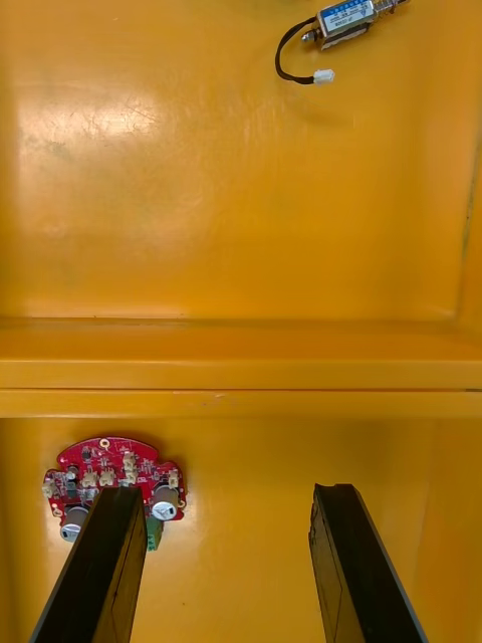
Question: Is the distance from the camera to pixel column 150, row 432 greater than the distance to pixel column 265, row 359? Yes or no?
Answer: yes

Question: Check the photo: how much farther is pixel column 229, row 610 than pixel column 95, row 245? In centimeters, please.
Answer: Close to 5.8 centimeters.

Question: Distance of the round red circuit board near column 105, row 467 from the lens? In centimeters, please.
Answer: I'd say 25.4 centimeters.

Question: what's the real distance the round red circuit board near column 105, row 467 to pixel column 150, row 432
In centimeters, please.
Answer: Approximately 3.5 centimeters.

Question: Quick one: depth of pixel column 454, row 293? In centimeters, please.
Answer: Pixel column 454, row 293 sits about 25.3 centimeters away.

